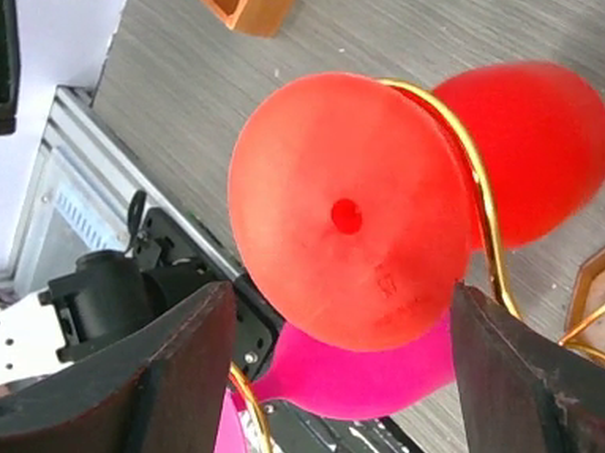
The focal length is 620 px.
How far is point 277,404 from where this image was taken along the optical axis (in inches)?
22.37

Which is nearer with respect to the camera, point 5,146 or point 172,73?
point 172,73

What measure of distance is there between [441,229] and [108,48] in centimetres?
68.8

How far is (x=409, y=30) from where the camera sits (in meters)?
0.45

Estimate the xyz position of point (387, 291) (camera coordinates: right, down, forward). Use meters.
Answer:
(0.022, 0.017, 0.158)

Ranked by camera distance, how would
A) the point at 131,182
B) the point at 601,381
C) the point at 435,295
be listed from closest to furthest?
the point at 601,381 → the point at 435,295 → the point at 131,182

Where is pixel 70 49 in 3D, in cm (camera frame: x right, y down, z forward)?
(-26.2, -20.1, 72.2)

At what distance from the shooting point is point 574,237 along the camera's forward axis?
0.39 metres

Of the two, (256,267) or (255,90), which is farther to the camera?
(255,90)

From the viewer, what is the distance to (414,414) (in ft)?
1.57

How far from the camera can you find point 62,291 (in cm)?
49.2

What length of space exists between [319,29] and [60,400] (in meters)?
0.46

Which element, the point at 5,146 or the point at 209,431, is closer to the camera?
the point at 209,431

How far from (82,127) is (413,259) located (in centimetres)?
64.1

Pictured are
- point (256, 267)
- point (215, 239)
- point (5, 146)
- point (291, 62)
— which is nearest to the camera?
point (256, 267)

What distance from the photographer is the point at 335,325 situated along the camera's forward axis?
168 mm

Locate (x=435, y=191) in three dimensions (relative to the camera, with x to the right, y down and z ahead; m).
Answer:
(0.032, -0.008, 0.147)

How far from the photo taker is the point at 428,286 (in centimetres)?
15.2

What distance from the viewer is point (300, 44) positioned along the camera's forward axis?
1.674 ft

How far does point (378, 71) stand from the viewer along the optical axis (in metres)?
0.47

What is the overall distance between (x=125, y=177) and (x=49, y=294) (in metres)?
0.21

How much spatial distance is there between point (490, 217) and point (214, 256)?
0.46 m

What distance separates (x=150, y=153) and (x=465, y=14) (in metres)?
0.36
